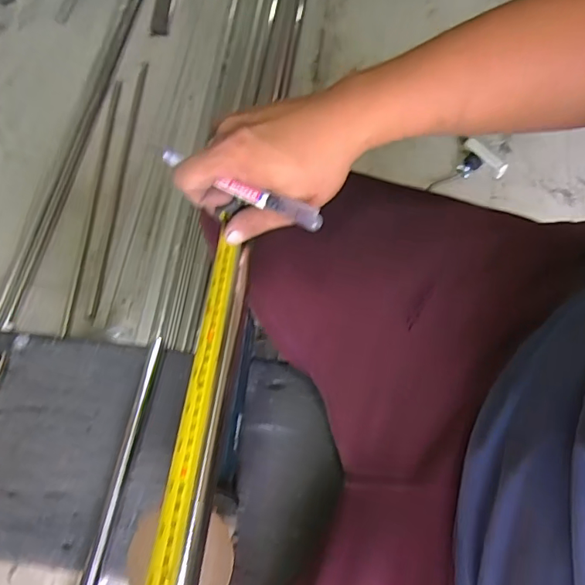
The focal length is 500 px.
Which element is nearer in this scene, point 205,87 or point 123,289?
point 123,289

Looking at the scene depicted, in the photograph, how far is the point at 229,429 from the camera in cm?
51.9

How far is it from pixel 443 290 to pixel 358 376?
105 millimetres

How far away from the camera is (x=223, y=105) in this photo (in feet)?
4.146

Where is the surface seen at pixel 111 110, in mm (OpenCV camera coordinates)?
(-434, -437, 1200)

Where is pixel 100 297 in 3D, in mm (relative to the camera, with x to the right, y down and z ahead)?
(-397, 11, 1034)

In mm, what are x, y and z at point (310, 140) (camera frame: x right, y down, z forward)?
(13, -111, 364)

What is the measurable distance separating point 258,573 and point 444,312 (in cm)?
33.8

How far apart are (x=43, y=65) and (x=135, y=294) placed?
2.193 ft

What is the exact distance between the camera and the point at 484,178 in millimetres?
1103

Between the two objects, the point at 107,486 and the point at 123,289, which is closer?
the point at 107,486

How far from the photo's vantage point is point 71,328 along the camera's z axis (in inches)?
39.86

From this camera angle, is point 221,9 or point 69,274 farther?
point 221,9

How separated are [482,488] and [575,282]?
18.3 centimetres

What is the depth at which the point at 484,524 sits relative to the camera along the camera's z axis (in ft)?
0.981

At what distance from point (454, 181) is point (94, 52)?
96.5 cm

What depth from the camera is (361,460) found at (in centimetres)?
43.2

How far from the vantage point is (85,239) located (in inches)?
42.05

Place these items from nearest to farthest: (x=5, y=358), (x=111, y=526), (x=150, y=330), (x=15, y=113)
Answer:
(x=111, y=526) → (x=5, y=358) → (x=150, y=330) → (x=15, y=113)

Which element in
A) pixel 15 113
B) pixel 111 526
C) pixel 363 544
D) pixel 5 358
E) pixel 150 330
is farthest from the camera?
pixel 15 113

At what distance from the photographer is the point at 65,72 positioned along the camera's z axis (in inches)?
49.68

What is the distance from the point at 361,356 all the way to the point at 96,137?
104.0cm

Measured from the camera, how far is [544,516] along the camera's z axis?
0.256m
